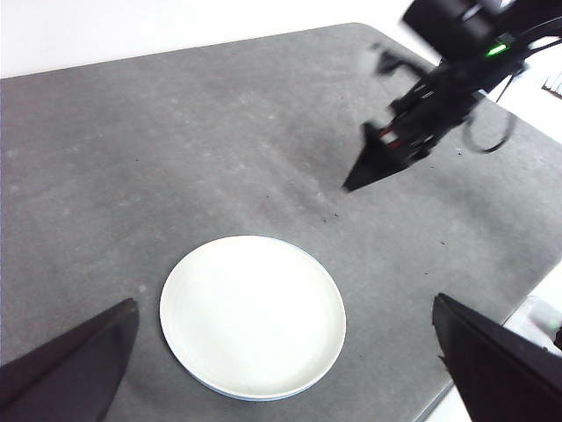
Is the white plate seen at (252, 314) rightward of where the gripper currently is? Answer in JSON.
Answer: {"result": false}
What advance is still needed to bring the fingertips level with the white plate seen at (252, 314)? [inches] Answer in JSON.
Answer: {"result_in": 11}
